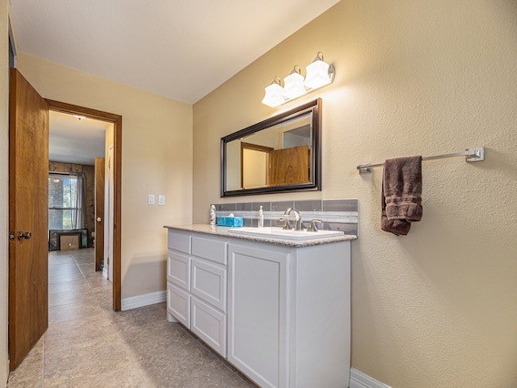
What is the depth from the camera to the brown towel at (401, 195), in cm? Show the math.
Edge pixels: (401, 157), (401, 235)
Actual size across the view: about 37.5 cm
Size in pixels = 235 - 157 = 78 px
Focal length: about 250 px
Distance = focal length * actual size / size in pixels = 250 * 37.5 / 78 = 120.2 cm
